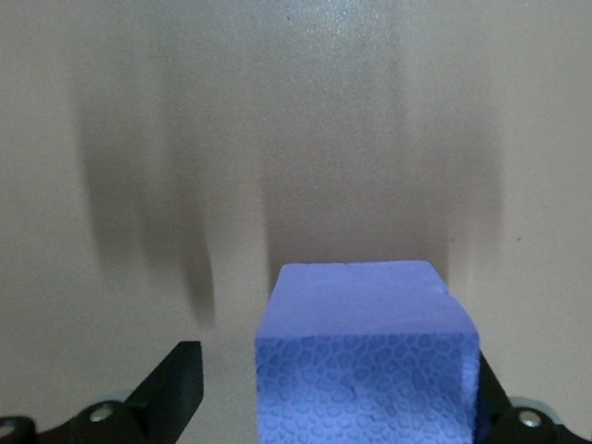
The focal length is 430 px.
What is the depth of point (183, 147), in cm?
16.0
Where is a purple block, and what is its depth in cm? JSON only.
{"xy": [367, 348], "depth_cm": 11.1}
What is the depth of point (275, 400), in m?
0.113
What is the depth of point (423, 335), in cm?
11.1
